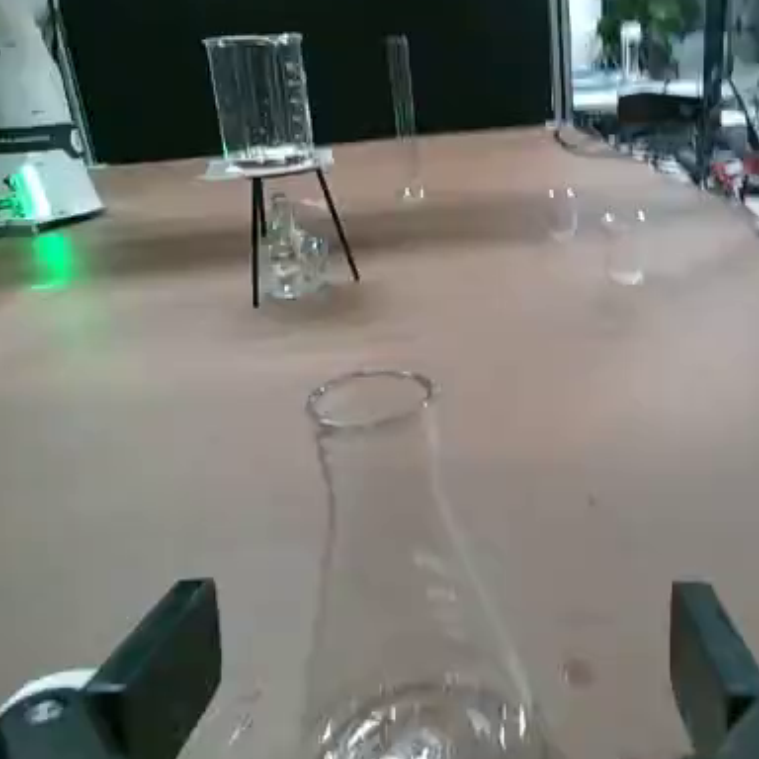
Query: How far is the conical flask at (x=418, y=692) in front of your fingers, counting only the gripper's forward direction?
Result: about 124 mm
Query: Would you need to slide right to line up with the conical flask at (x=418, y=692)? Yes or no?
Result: no
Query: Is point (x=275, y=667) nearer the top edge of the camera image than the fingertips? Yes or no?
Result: no
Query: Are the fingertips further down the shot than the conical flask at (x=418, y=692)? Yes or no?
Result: no
